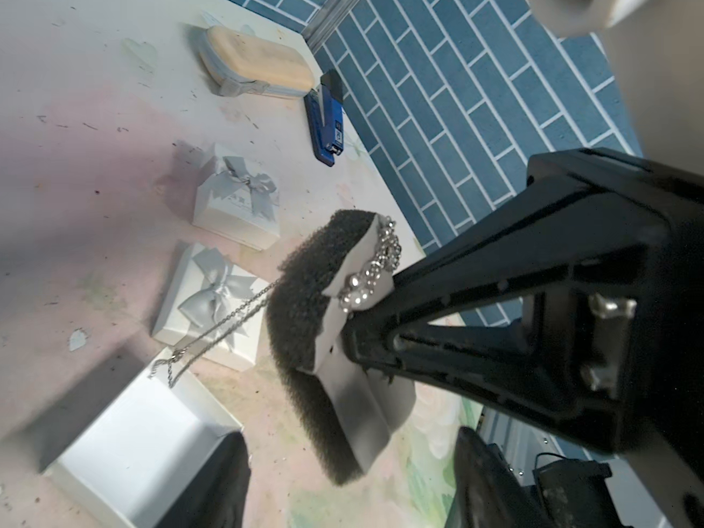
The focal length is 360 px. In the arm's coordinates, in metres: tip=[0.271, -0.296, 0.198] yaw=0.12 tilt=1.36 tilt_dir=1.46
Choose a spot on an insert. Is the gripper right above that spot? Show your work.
Insert: at (308, 308)
Where the gripper would land: (332, 440)
Error right in the image ≈ -0.027 m
Error up in the image ≈ 0.018 m
Image right, in the arm's axes = (cos(yaw), sin(yaw)) = (cos(0.12), sin(0.12)) = (0.993, 0.120)
Image up, in the arm's axes = (-sin(yaw), cos(yaw)) = (-0.120, 0.993)
Move = error right * image right + error up * image up = -0.027 * (0.993, 0.120) + 0.018 * (-0.120, 0.993) = (-0.029, 0.015) m
New position = tip + move = (0.271, -0.296) + (-0.029, 0.015) = (0.242, -0.281) m
Length of the move = sqrt((-0.029)^2 + 0.015^2) = 0.033 m
Lined up (within 0.02 m)? 0.033 >= 0.02, so no
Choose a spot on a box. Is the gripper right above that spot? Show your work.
Box: at (136, 445)
Where the gripper would land: (332, 440)
Error right in the image ≈ 0.008 m (as if seen from straight overhead; perspective puts the point's pixel left of the landing spot)
Error up in the image ≈ 0.036 m
Image right, in the arm's axes = (cos(yaw), sin(yaw)) = (cos(0.12), sin(0.12)) = (0.993, 0.120)
Image up, in the arm's axes = (-sin(yaw), cos(yaw)) = (-0.120, 0.993)
Move = error right * image right + error up * image up = 0.008 * (0.993, 0.120) + 0.036 * (-0.120, 0.993) = (0.004, 0.037) m
New position = tip + move = (0.271, -0.296) + (0.004, 0.037) = (0.275, -0.259) m
Length of the move = sqrt(0.004^2 + 0.037^2) = 0.037 m
Lined up (within 0.02 m)? 0.037 >= 0.02, so no
